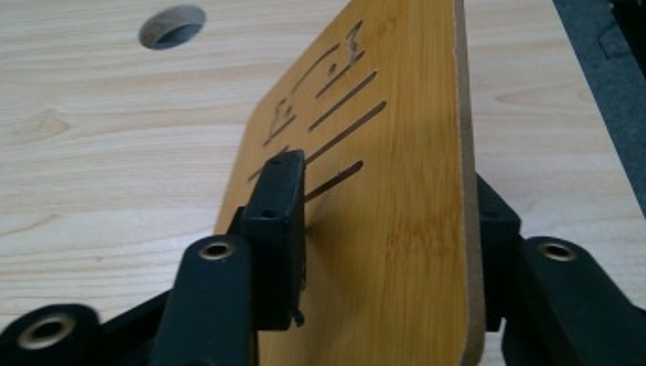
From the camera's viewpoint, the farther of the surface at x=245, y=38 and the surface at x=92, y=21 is the surface at x=92, y=21.
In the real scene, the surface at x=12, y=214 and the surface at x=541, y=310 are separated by 25.4 centimetres, point to point.
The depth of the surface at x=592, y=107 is 19.8 centimetres.
